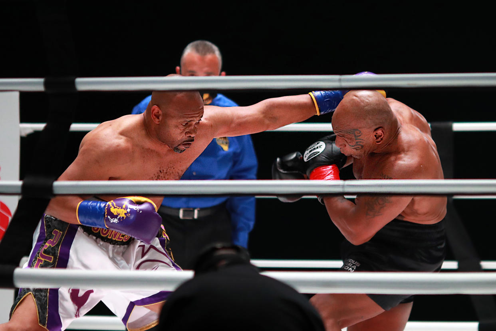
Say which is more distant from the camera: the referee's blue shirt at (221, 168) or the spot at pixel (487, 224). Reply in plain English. Between the referee's blue shirt at (221, 168) and the spot at pixel (487, 224), the one lying at greater depth is the spot at pixel (487, 224).
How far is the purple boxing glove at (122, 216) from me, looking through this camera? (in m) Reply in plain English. The purple boxing glove at (122, 216) sits 2.03 m from the camera.
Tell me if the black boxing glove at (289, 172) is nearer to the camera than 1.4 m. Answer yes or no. No.
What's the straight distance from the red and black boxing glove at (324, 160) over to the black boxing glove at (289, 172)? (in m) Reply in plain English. A string stretched from the red and black boxing glove at (324, 160) to the black boxing glove at (289, 172) would measure 0.13 m.
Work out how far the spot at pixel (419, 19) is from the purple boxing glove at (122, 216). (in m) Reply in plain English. The segment joining the spot at pixel (419, 19) and the purple boxing glove at (122, 216) has a length of 2.04 m.
